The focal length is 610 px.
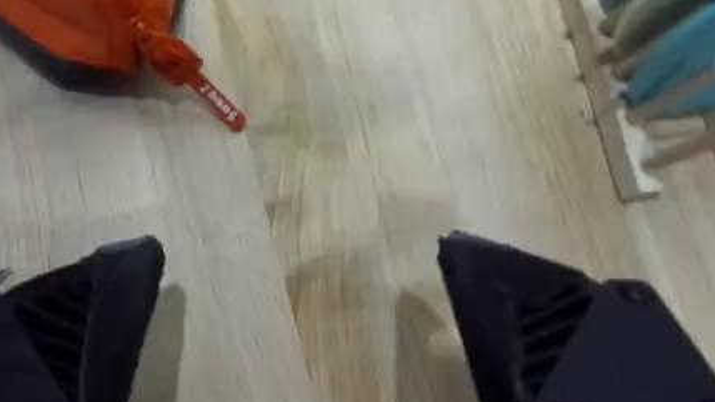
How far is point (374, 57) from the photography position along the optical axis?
0.311 m

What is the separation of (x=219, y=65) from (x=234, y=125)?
3.2 centimetres

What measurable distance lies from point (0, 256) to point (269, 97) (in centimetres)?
13.8

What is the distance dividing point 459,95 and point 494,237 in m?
0.074

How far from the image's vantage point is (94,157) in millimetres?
261

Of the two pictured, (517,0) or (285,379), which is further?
(517,0)

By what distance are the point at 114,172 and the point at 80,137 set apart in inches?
0.86

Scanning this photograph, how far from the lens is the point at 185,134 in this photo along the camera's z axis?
275mm

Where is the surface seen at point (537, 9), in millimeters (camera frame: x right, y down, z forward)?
(97, -105, 346)

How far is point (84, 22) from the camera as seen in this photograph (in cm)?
22.6

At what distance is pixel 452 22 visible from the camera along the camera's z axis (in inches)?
12.95

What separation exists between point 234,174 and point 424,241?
0.312 ft

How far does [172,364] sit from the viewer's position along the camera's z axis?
0.250 metres

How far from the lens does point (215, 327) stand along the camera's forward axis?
0.848ft

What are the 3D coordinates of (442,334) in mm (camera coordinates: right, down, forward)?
(39, 62, 286)

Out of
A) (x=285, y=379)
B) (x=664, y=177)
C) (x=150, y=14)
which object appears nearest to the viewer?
(x=150, y=14)

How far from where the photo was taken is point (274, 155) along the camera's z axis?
11.18 inches

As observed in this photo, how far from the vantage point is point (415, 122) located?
0.309 meters

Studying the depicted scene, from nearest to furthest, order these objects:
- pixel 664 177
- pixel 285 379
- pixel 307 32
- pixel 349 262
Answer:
pixel 285 379, pixel 349 262, pixel 307 32, pixel 664 177

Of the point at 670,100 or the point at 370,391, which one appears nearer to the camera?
the point at 370,391

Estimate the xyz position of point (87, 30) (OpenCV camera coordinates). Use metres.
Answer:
(-0.105, -0.067, 0.230)

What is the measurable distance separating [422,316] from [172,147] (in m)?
0.139

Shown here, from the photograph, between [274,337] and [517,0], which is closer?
[274,337]
